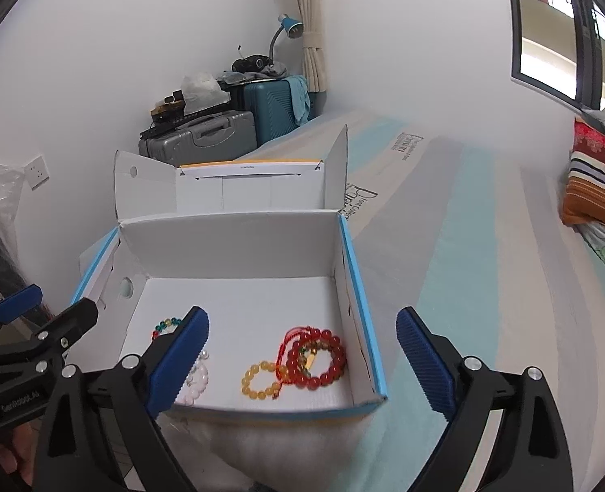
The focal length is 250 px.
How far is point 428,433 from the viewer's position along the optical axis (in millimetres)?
197

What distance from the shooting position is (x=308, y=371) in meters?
0.269

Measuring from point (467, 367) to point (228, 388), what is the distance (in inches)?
10.66

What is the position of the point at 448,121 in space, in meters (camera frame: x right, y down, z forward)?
(0.692, -0.592, 0.937)

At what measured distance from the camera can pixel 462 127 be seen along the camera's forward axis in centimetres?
91.1

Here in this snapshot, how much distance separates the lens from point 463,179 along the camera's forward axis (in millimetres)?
702

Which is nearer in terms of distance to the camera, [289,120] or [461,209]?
[461,209]

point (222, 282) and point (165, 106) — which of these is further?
point (165, 106)

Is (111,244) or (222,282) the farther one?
(222,282)

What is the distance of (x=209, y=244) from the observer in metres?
0.341

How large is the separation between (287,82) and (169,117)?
0.573 meters

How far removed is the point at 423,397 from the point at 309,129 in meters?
1.012

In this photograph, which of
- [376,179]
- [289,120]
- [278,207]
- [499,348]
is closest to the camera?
[499,348]

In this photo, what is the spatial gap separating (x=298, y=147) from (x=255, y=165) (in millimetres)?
399

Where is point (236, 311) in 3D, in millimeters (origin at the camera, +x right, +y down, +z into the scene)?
(-94, 93, 340)

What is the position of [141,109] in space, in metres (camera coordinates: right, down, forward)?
(-0.644, -0.539, 0.737)

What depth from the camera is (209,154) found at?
2.711ft

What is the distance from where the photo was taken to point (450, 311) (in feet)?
1.063

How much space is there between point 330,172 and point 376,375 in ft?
1.246

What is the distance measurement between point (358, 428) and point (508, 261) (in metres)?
0.459

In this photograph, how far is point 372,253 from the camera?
1.421ft

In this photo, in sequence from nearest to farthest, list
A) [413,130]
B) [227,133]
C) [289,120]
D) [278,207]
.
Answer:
[278,207] < [227,133] < [413,130] < [289,120]

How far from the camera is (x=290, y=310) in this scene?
34.2cm
